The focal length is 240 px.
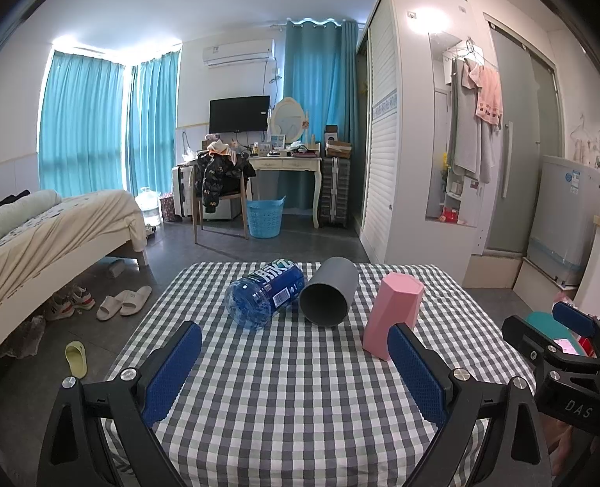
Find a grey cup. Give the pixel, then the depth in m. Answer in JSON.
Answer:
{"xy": [329, 296], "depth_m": 0.367}

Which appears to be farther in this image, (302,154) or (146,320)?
(302,154)

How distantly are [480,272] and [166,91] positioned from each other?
405.3cm

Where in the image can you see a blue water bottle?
[266,296]

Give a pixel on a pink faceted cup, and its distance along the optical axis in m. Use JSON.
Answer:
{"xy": [393, 312], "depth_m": 0.247}

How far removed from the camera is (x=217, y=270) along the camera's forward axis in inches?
18.19

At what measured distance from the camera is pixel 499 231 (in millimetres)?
1218

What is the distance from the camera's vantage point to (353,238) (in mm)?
2210

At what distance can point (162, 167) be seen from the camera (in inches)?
113.52

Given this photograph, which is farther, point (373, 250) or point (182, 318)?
point (373, 250)

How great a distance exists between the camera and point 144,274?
142.0 cm

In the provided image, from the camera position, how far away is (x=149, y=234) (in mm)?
2156

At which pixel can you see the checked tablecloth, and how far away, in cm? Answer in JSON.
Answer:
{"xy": [303, 400], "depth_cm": 20.8}

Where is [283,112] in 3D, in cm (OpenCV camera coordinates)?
(-17.6, -145.3, 237.1)

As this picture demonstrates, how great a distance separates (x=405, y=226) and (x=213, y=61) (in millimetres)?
2844

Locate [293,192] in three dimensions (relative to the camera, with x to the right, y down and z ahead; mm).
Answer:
(-71, -585, 2731)

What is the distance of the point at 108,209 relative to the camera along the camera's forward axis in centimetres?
111.4

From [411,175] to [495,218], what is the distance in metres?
0.731

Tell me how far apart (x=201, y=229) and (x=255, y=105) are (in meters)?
1.520

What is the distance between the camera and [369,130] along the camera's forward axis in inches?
72.60

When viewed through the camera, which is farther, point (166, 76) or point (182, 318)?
point (166, 76)
